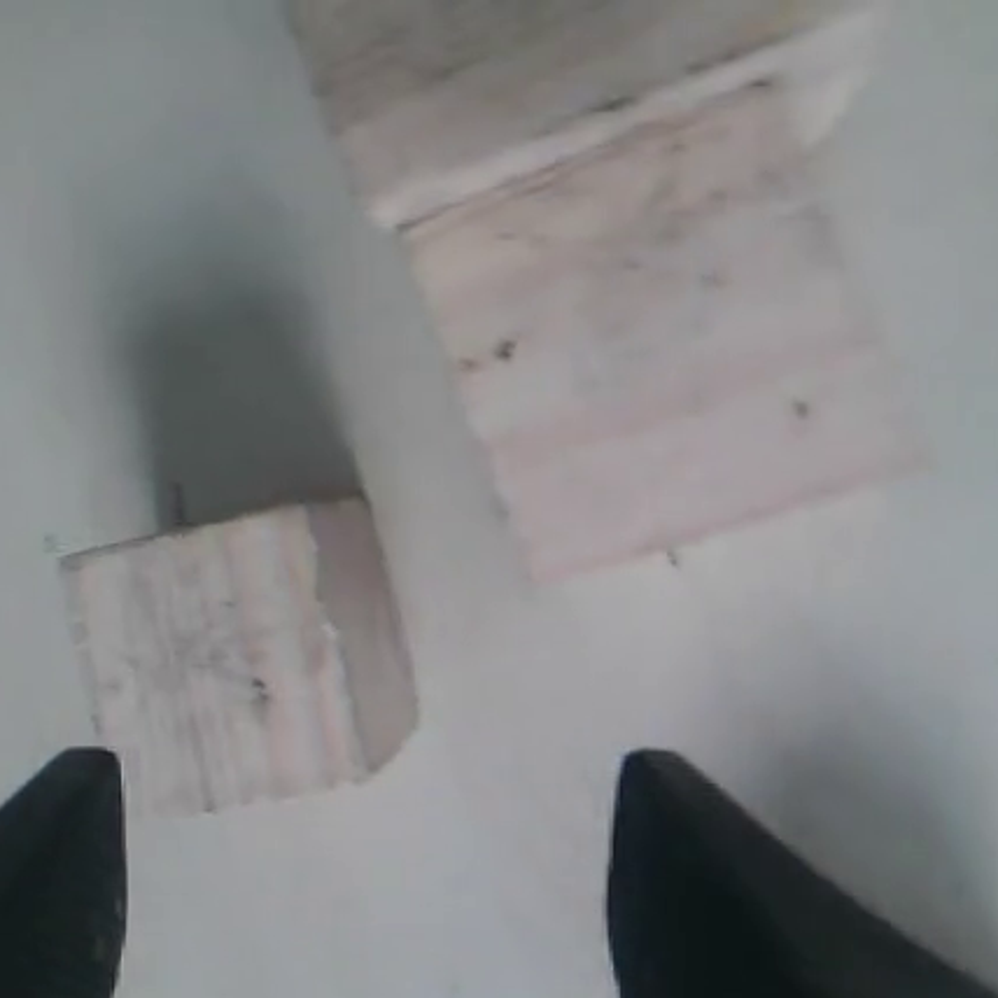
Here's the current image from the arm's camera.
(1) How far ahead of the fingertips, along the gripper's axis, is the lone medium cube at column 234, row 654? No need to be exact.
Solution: Roughly 8cm ahead of the tips.
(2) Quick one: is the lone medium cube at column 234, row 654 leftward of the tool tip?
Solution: yep
